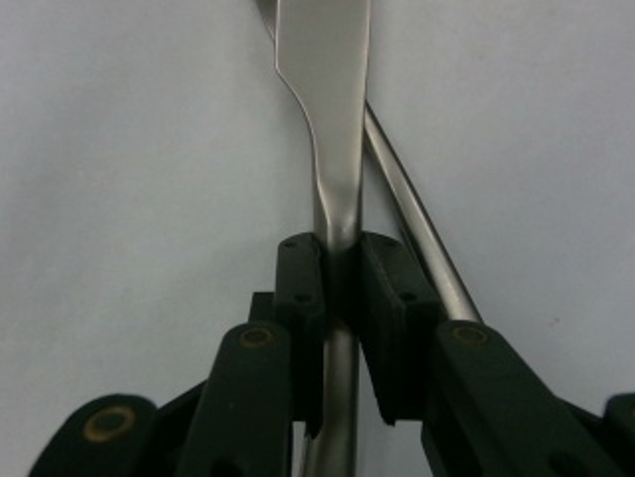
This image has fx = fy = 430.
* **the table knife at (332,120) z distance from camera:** 8.8 centimeters.
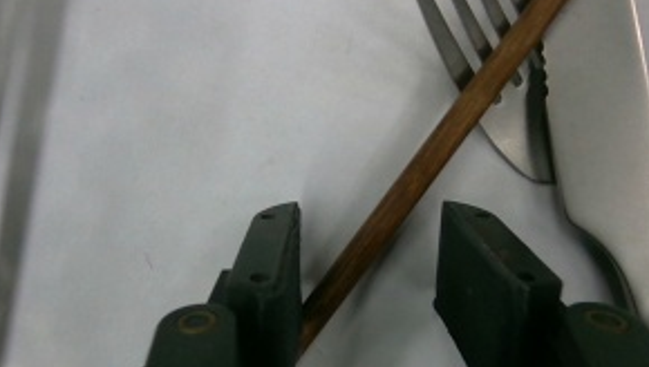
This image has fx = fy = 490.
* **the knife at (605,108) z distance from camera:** 10.0 centimeters.
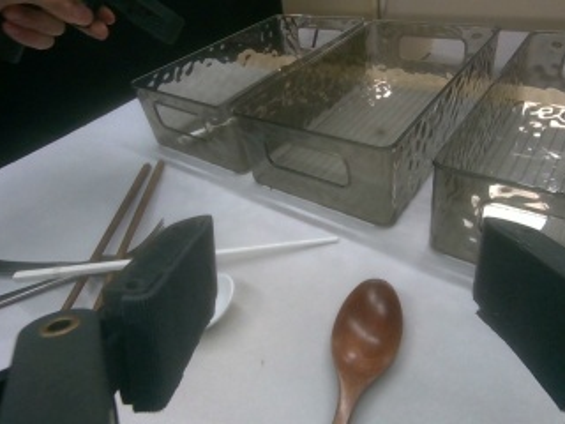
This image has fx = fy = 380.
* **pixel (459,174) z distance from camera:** 22.3 centimeters.
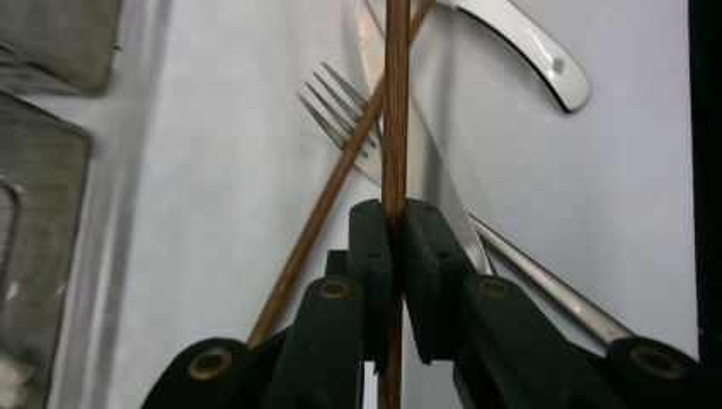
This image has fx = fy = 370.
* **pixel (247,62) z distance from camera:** 17.1 centimeters.
